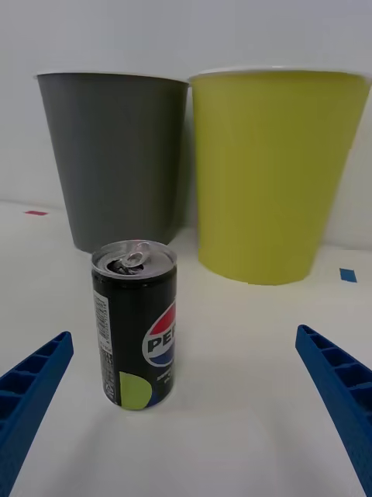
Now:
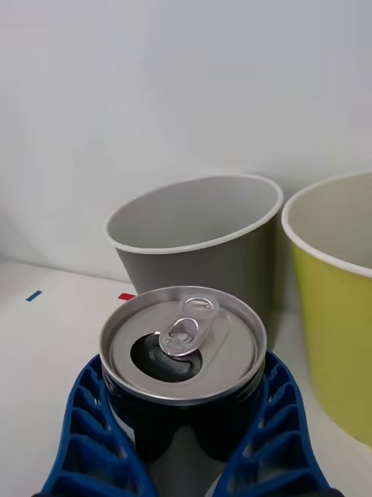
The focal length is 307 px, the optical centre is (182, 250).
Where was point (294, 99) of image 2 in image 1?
[207, 25]
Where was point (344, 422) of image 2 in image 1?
[220, 265]
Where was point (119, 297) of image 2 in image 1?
[27, 212]
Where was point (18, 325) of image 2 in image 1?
out of view
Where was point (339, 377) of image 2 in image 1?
[218, 208]
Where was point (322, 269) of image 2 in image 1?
[210, 86]
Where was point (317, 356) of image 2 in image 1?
[204, 202]
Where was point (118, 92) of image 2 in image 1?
out of view
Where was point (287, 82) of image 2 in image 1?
[203, 10]
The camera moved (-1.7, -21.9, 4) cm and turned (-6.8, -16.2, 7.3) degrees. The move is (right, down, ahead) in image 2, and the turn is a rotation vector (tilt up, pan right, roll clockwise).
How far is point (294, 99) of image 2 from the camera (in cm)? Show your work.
In image 1: (207, 25)
Lens distortion: too large to triangulate
Depth by eye ≈ 33.7 cm
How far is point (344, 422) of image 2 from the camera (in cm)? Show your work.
In image 1: (220, 265)
Lens distortion: small
With the camera's turn undone = (220, 265) rotated by (6.8, 16.2, -7.3) degrees = (313, 217)
Disparity in y = 217 - 422 = -205 px
Pixels from centre = 217 - 250 = -33 px
Depth = (focal length · move down - pixels from centre · move ahead) / disparity = (307 · (-21.9) - (-33) · 4) / (-205) = (-6723.3 - (-132)) / (-205) = -6591.3 / (-205) = 32.2 cm
